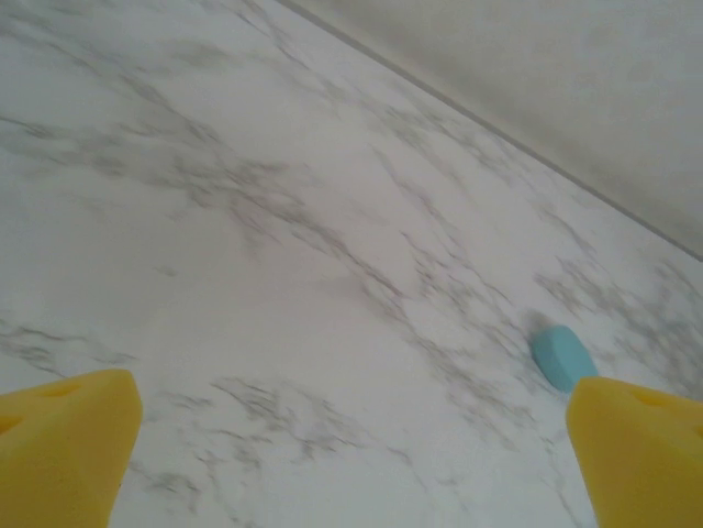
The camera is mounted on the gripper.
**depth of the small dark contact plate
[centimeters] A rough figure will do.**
I can't see the small dark contact plate here.

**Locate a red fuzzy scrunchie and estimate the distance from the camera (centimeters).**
I don't see a red fuzzy scrunchie.

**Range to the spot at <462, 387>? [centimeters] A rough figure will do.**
The camera is 31cm from the spot at <462, 387>.

